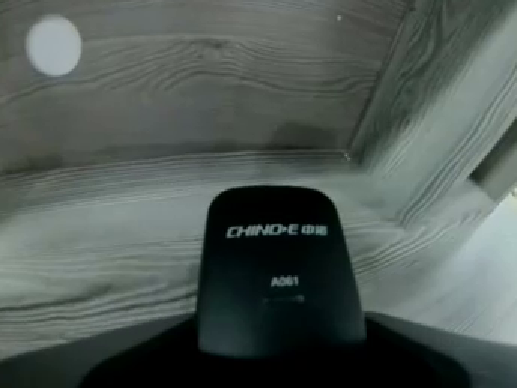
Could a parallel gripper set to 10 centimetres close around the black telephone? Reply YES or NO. YES.
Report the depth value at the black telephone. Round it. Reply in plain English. 9 centimetres.
